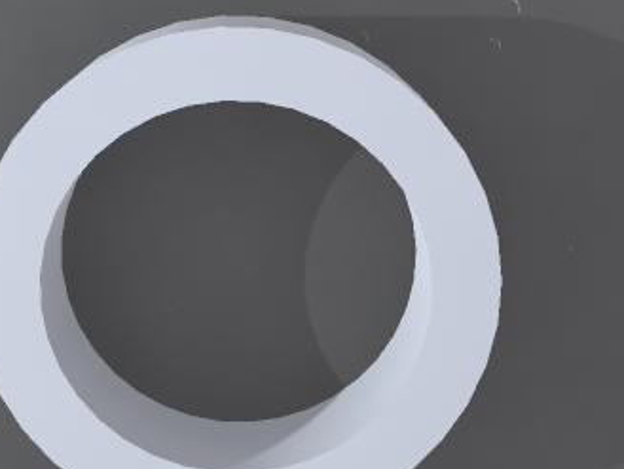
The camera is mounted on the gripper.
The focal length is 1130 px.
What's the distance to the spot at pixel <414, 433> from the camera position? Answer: About 0.228 metres
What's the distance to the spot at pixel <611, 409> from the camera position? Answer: About 0.254 metres
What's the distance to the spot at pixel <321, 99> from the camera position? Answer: About 0.209 metres
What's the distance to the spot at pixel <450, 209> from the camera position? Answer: About 0.215 metres
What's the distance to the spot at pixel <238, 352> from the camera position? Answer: About 0.247 metres
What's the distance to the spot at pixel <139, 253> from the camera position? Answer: About 0.240 metres
